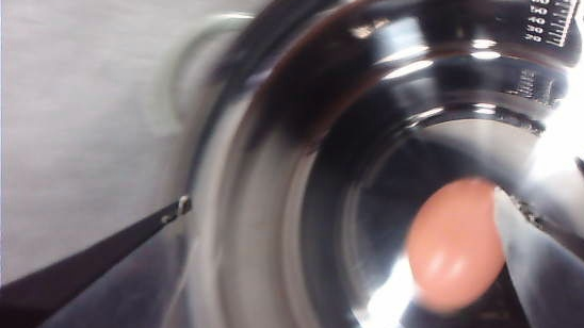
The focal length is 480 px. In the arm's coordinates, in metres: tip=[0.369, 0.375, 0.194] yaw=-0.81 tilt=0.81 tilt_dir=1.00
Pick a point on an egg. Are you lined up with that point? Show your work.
Egg: pixel (457, 244)
Going straight down, the gripper lands at: (415, 272)
Error right in the image ≈ 0.027 m
Error up in the image ≈ 0.002 m
Image right, in the arm's axes = (cos(yaw), sin(yaw)) = (cos(-0.81), sin(-0.81)) = (0.689, -0.724)
Image up, in the arm's axes = (-sin(yaw), cos(yaw)) = (0.724, 0.689)
Move = error right × image right + error up × image up = 0.027 × (0.689, -0.724) + 0.002 × (0.724, 0.689) = (0.020, -0.018) m
Target = tip + move = (0.369, 0.375) + (0.020, -0.018) = (0.389, 0.357) m
Distance to move = √(0.020² + (-0.018)²) = 0.027 m
Lined up (within 0.02 m)? 0.027 ≥ 0.02, so no
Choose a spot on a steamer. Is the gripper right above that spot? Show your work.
Steamer: pixel (319, 182)
Going straight down, the gripper lands at: (415, 272)
Error right in the image ≈ -0.041 m
Error up in the image ≈ 0.039 m
Image right, in the arm's axes = (cos(yaw), sin(yaw)) = (cos(-0.81), sin(-0.81)) = (0.689, -0.724)
Image up, in the arm's axes = (-sin(yaw), cos(yaw)) = (0.724, 0.689)
Move = error right × image right + error up × image up = -0.041 × (0.689, -0.724) + 0.039 × (0.724, 0.689) = (0.000, 0.057) m
Target = tip + move = (0.369, 0.375) + (0.000, 0.057) = (0.369, 0.432) m
Distance to move = √(0.000² + 0.057²) = 0.057 m
Lined up (within 0.02 m)? 0.057 ≥ 0.02, so no
